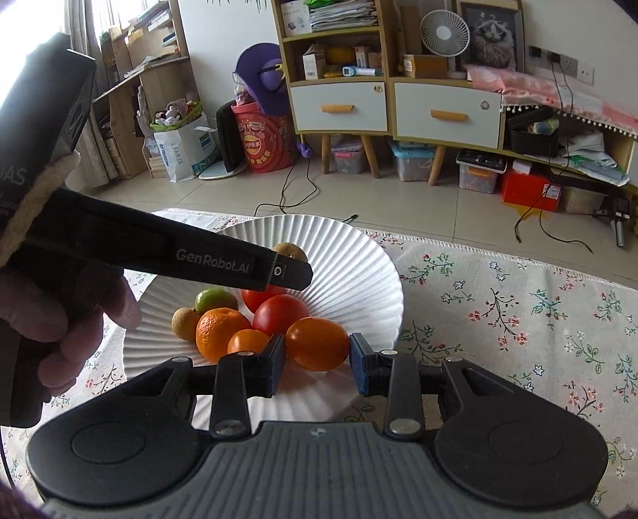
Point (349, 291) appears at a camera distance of 21.6 centimetres.
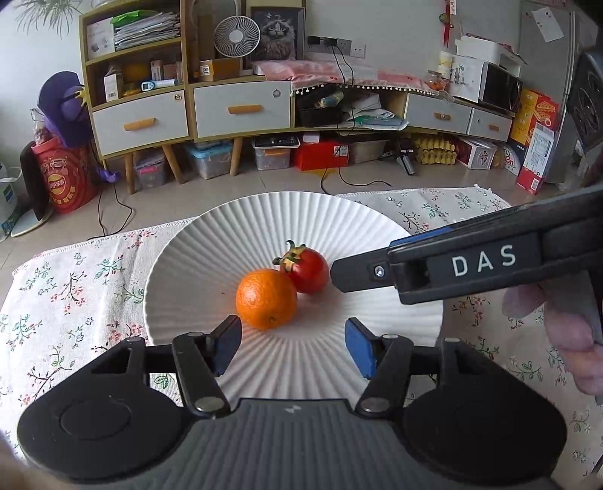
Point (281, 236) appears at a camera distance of 25.3 centimetres.
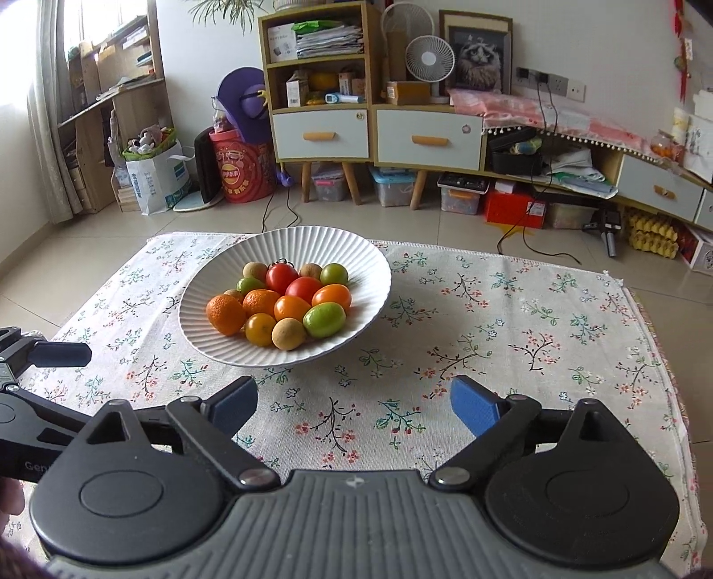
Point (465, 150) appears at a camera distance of 99.5 centimetres.
